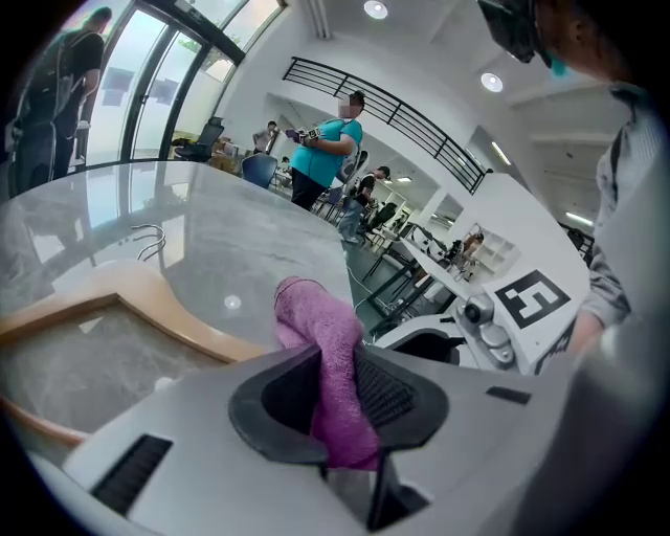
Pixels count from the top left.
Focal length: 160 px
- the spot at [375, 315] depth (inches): 65.4
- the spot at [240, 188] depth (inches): 16.4
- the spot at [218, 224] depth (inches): 8.8
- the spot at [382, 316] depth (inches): 67.0
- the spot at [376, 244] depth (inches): 170.0
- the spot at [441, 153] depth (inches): 131.8
